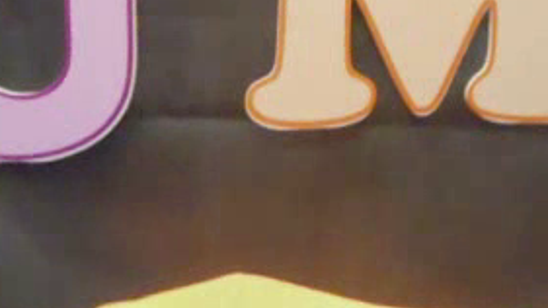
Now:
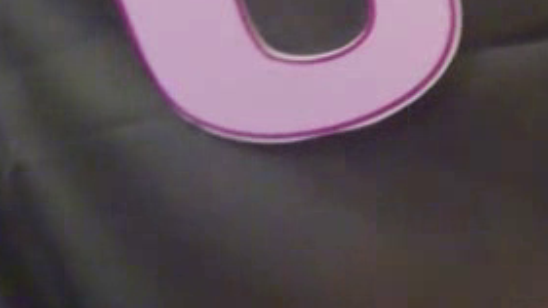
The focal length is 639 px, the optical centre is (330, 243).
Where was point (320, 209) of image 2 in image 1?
out of view
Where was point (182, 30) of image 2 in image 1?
out of view
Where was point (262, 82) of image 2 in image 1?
out of view
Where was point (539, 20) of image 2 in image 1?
[199, 96]
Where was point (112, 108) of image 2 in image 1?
out of view
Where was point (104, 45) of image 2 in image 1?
out of view
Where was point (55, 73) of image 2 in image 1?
out of view
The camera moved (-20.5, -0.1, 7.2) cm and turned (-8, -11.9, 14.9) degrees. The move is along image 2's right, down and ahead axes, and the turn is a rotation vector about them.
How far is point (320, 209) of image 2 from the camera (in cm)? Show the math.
Same point in image 1: out of view, so can't triangulate
Depth ~ 52.3 cm
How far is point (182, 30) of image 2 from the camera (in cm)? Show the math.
Same point in image 1: out of view, so can't triangulate
Depth ~ 45.9 cm
